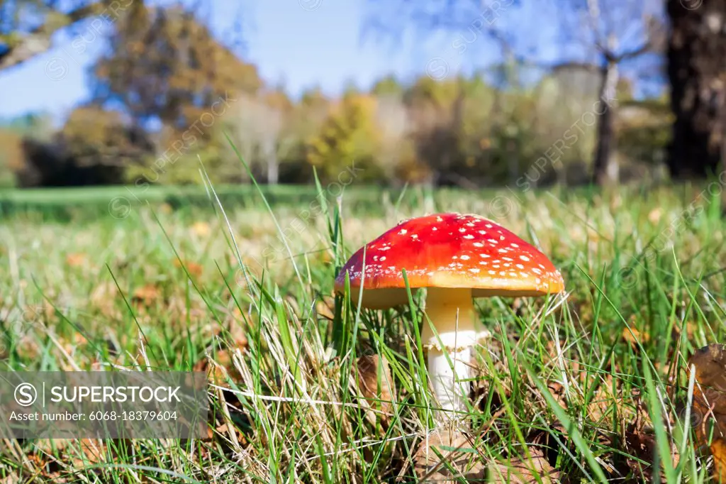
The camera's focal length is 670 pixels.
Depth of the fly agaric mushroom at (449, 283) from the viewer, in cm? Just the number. 32.8
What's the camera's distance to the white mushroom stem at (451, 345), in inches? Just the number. 15.1
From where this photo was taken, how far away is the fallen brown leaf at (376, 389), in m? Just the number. 0.355
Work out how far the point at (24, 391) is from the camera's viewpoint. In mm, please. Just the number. 392
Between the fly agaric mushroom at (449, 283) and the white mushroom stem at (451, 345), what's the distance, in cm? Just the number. 6.8
